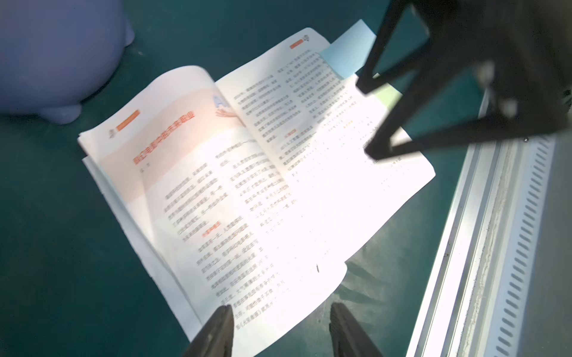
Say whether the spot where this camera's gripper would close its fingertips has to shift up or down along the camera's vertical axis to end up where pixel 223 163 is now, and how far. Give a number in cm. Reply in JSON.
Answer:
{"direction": "up", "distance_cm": 7.0}

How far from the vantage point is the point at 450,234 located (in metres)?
0.255

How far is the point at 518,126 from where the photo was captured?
8.5 centimetres

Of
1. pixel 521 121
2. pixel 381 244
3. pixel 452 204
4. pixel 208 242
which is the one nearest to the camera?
pixel 521 121

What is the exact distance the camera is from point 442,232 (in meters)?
0.254

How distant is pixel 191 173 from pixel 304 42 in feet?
0.746

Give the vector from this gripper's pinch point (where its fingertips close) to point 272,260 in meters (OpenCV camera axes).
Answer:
(-0.010, 0.017, 0.098)

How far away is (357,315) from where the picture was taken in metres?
0.219

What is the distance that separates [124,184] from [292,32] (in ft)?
0.896

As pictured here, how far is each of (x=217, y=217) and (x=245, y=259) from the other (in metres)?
0.045

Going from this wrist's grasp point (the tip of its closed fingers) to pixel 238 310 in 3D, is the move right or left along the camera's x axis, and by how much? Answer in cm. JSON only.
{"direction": "left", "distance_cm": 4.2}

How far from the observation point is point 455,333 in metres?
0.232

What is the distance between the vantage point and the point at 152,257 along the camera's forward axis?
199 millimetres

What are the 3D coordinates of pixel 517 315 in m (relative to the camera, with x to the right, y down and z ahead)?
(0.292, 0.150, 0.247)

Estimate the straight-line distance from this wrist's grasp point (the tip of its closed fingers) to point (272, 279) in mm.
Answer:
103

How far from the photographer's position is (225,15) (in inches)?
10.59

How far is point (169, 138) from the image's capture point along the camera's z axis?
0.651 ft

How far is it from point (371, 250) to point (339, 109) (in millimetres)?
169

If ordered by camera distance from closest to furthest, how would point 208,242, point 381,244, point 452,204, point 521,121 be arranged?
point 521,121, point 208,242, point 381,244, point 452,204

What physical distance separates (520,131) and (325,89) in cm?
20.9

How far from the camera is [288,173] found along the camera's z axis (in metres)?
0.232

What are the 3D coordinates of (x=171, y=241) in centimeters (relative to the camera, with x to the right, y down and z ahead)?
(-10.8, 5.0, 19.2)

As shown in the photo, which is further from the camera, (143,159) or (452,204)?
(452,204)

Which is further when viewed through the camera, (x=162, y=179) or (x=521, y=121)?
(x=162, y=179)

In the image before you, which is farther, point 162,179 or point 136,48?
point 136,48

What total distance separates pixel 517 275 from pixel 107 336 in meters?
0.475

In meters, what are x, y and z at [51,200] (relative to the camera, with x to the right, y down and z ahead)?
(-0.232, 0.014, 0.200)
